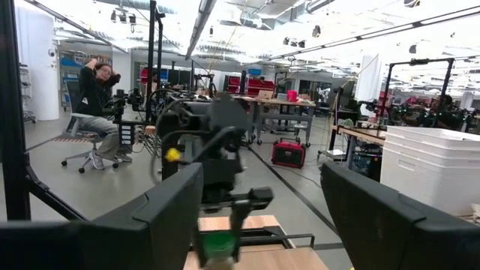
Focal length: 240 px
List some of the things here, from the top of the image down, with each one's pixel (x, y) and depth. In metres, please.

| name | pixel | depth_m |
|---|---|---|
| red tool box | [253, 85] | 5.397 |
| gray workbench | [257, 115] | 5.338 |
| white plastic bin | [447, 139] | 0.902 |
| red tool box | [292, 155] | 4.185 |
| white plastic bin | [472, 160] | 0.938 |
| white plastic bin | [452, 190] | 0.966 |
| green bottle cap | [217, 244] | 0.322 |

